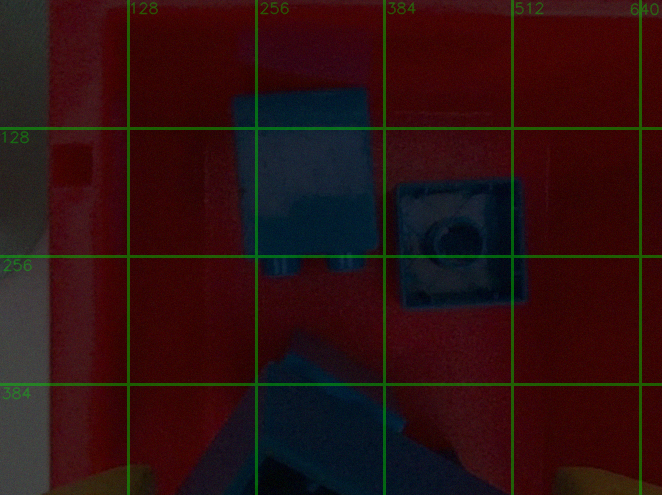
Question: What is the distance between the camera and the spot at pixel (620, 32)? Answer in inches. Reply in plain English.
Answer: It's roughly 4.4 inches from the lens.

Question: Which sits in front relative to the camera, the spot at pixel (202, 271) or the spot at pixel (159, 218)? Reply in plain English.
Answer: The closer one is the spot at pixel (159, 218).

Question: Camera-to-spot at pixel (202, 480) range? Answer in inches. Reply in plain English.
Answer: About 3.2 inches.

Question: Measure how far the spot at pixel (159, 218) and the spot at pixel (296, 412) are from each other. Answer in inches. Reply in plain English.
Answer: Just about 2.8 inches.

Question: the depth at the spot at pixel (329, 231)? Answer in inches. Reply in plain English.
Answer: Estimated at 5.8 inches.

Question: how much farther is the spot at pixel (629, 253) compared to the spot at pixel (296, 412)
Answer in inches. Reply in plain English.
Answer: Roughly 2.1 inches.

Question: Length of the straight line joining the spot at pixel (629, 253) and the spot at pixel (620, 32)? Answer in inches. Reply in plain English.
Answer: About 1.9 inches, straight-line.

